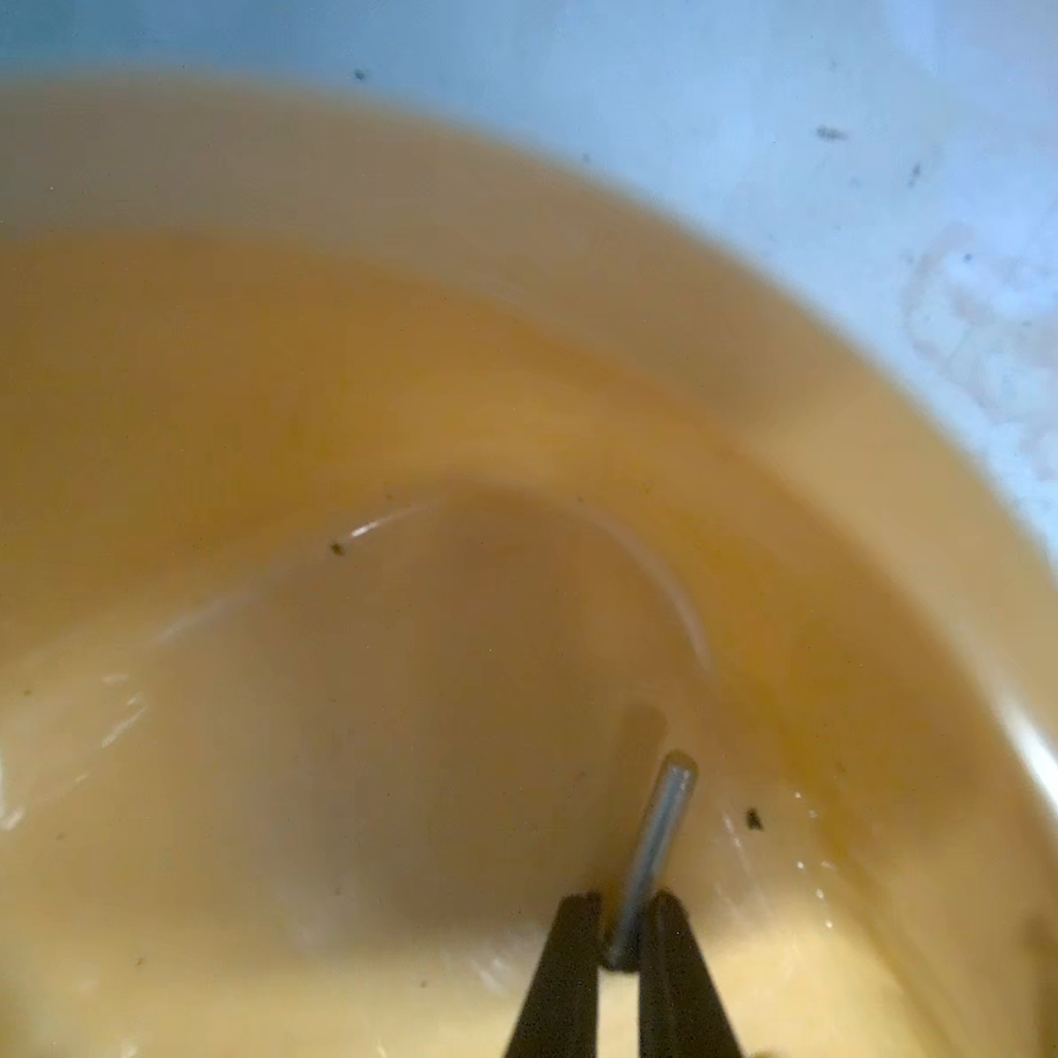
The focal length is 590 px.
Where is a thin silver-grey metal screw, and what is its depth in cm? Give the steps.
Position in the image: (661, 823)
Edges: (614, 969), (684, 753)
Apparent size = √((684 − 614)² + (969 − 753)²) = 227 px
Real size ≈ 3.6 cm
Distance = focal length × real size ÷ apparent size = 590 × 3.6 ÷ 227 = 9.4 cm
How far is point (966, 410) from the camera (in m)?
0.09
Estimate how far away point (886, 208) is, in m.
0.08
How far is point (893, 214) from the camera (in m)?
0.08
